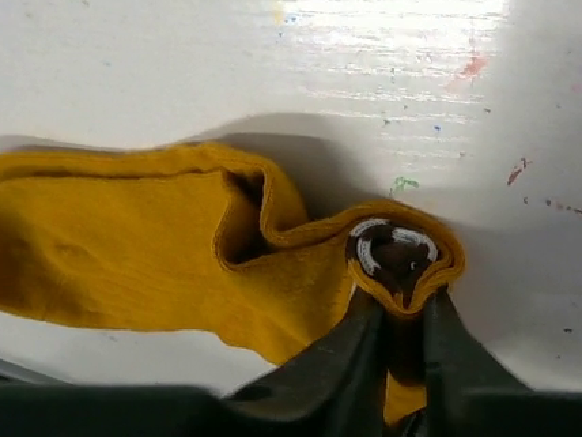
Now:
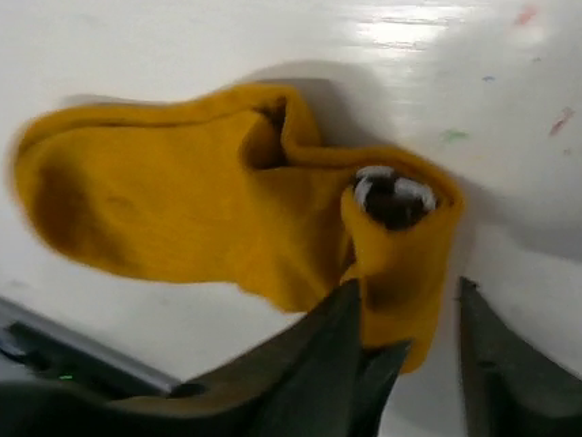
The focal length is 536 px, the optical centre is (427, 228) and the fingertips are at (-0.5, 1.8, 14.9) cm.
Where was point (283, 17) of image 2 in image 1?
[209, 63]
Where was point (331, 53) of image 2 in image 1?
[268, 102]
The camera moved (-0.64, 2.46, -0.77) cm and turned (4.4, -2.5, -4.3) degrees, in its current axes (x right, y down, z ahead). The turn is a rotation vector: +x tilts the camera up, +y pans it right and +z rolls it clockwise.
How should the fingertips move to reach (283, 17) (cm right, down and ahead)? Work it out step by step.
Match in image 1: (209, 63)
Lens distortion: small
With the camera's turn undone = (209, 63) rotated by (-4.4, 2.5, 4.3) degrees = (251, 95)
Disparity in y = 95 - 17 = 78 px
Pixels from centre = 95 - 228 = -133 px
Depth = (focal length × move down - pixels from centre × move ahead) / disparity = (536 × 2.46 - (-133) × (-0.77)) / 78 = (1318.56 - 102.41) / 78 = 1216.15 / 78 = 15.6 cm
Right of the camera = (x - centre x) × depth / focal length = (283 - 427) × 15.6 / 536 = -4.2 cm
Down from the camera = (y - centre y) × depth / focal length = (17 - 228) × 15.6 / 536 = -6.1 cm
From the fingertips = (right, down, depth) - fingertips = (-4.2, -6.1, 15.6) - (-0.5, 1.8, 14.9) = (-3.7, -7.9, 0.7) cm
Would closing now pinch that exact spot? no
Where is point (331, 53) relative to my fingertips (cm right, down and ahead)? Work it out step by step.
Match in image 1: (268, 102)
Lens distortion: small
With the camera's turn undone = (268, 102) rotated by (-4.4, 2.5, 4.3) degrees = (303, 136)
Disparity in y = 136 - 53 = 83 px
Pixels from centre = 136 - 228 = -92 px
Depth = (focal length × move down - pixels from centre × move ahead) / disparity = (536 × 2.46 - (-92) × (-0.77)) / 83 = (1318.56 - 70.84) / 83 = 1247.72 / 83 = 15.0 cm
Right of the camera = (x - centre x) × depth / focal length = (331 - 427) × 15.0 / 536 = -2.7 cm
Down from the camera = (y - centre y) × depth / focal length = (53 - 228) × 15.0 / 536 = -4.9 cm
From the fingertips = (right, down, depth) - fingertips = (-2.7, -4.9, 15.0) - (-0.5, 1.8, 14.9) = (-2.2, -6.7, 0.1) cm
Would closing now pinch that exact spot? no
